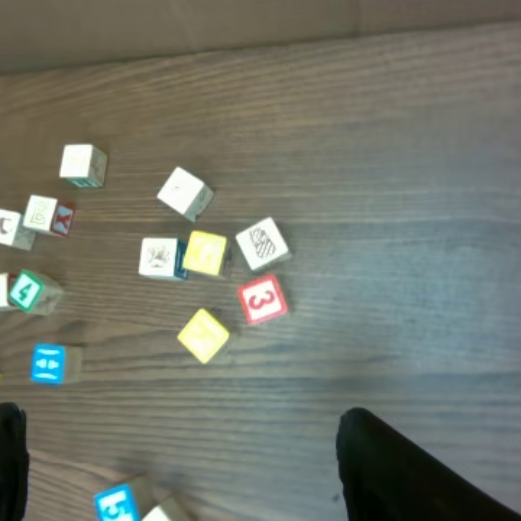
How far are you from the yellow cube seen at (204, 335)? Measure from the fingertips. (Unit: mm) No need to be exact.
Approximately 255 mm
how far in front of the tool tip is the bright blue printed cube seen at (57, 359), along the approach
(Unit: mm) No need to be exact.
Approximately 246 mm
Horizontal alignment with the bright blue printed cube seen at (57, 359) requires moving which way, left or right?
Left
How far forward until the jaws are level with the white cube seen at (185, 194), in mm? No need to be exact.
Approximately 293 mm
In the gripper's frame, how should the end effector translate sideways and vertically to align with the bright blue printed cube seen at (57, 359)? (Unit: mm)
Left 114 mm; down 166 mm
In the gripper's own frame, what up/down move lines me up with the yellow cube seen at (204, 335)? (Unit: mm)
Down 125 mm
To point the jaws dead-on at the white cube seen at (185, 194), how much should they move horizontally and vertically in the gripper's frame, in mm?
Left 7 mm; down 39 mm
